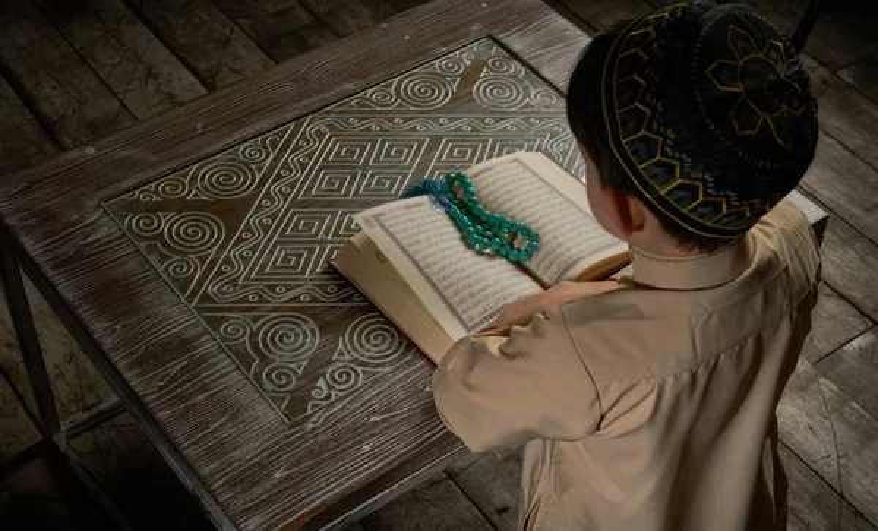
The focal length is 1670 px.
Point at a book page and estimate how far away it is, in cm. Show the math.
Pixel: (445, 265)
Edges: (369, 209), (502, 310)
Apparent size = √((502 - 369)² + (310 - 209)²) = 167 px
Real size ≈ 19.5 cm
Depth = focal length · real size / apparent size = 1670 · 19.5 / 167 = 195.0 cm
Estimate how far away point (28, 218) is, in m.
2.03
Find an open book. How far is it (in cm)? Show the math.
Pixel: (461, 275)
Edges: (359, 287), (590, 217)
Apparent size = √((590 - 359)² + (287 - 217)²) = 241 px
Real size ≈ 28.3 cm
Depth = focal length · real size / apparent size = 1670 · 28.3 / 241 = 196.1 cm
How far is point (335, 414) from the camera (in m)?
1.84
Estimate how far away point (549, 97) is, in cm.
224.1
